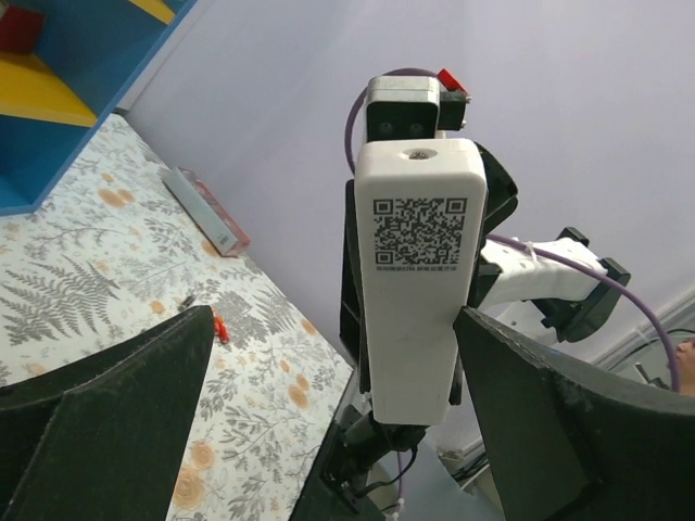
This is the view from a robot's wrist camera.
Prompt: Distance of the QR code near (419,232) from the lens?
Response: 11.6 centimeters

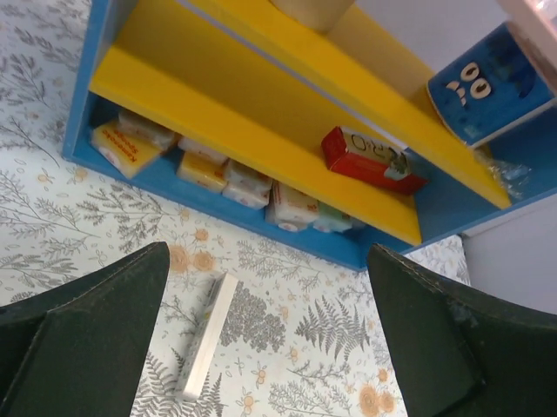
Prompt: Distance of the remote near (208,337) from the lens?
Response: 38.6 centimeters

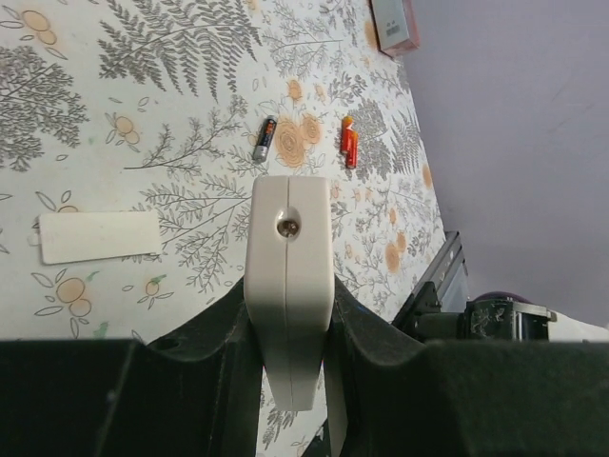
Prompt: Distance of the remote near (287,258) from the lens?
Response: 8.1 centimeters

